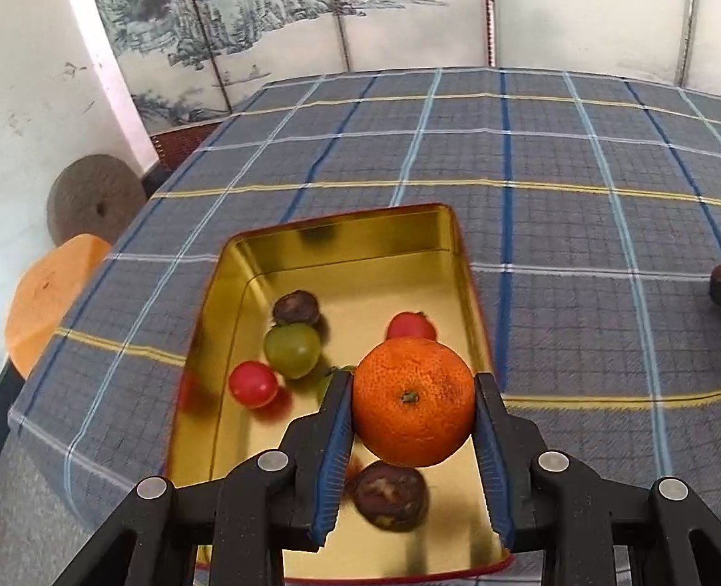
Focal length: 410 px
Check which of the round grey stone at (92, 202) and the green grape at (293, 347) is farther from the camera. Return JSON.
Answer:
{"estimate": "round grey stone"}
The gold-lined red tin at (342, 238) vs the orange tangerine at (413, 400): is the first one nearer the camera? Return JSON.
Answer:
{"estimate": false}
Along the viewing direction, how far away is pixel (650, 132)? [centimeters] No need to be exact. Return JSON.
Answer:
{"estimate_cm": 39}
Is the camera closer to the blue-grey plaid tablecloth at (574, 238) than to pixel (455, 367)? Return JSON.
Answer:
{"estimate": false}
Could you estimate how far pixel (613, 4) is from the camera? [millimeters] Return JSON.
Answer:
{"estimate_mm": 614}
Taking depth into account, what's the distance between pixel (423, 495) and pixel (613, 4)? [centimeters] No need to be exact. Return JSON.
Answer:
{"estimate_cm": 101}
